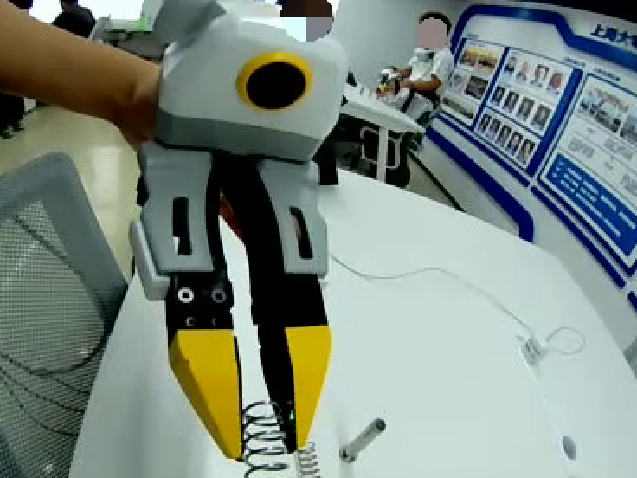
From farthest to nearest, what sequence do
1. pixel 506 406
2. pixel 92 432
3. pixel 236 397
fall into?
pixel 506 406
pixel 92 432
pixel 236 397

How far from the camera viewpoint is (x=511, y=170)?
2930 millimetres

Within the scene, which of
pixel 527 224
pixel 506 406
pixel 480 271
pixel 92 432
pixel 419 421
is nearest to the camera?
pixel 92 432

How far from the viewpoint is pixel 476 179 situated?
3.414 metres

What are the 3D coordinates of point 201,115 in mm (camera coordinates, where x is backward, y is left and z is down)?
(-134, 44, -51)

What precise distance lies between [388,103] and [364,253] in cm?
247.6

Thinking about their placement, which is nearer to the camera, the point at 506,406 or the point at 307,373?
the point at 307,373

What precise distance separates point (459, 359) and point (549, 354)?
268 millimetres

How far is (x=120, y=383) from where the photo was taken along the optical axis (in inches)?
10.03

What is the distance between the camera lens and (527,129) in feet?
9.084

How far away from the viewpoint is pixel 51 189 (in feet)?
0.838

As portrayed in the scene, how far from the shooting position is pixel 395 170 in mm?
2671

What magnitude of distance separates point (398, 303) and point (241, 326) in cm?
23.4

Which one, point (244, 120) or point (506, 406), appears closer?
point (244, 120)

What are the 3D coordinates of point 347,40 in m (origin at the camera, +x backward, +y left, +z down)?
(-4.101, -0.422, -2.505)

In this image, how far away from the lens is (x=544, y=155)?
253.8cm

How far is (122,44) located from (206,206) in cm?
488.6

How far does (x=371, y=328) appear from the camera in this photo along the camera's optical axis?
1.411 feet

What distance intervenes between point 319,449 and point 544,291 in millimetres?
765

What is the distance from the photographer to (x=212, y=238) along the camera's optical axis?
0.459ft

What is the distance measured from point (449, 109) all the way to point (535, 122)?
60.93 inches

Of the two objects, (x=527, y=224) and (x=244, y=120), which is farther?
(x=527, y=224)

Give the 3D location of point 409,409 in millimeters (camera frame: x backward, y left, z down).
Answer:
(-343, -100, 172)
